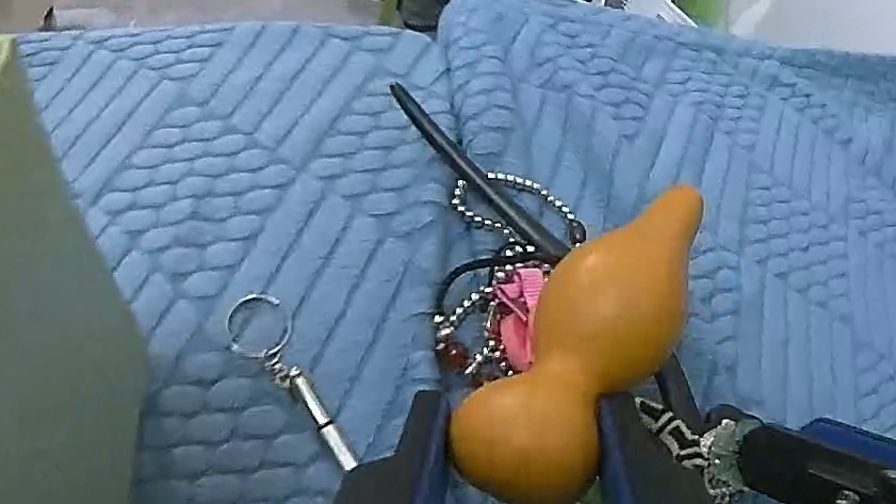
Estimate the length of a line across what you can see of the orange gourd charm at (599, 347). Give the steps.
Real span ≈ 2.6 cm
Edges: (536, 303), (646, 380)
Span in the image = √((646 − 536)² + (380 − 303)²) = 134 px
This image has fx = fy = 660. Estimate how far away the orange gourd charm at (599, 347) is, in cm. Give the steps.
Distance = focal length × real span ÷ span in the image = 660 × 2.6 ÷ 134 = 12.8 cm
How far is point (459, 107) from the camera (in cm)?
24.0
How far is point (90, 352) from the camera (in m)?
0.113
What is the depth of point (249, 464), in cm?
15.4
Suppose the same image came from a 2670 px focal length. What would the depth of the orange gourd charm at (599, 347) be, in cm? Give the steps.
Distance = focal length × real span ÷ span in the image = 2670 × 2.6 ÷ 134 = 51.8 cm
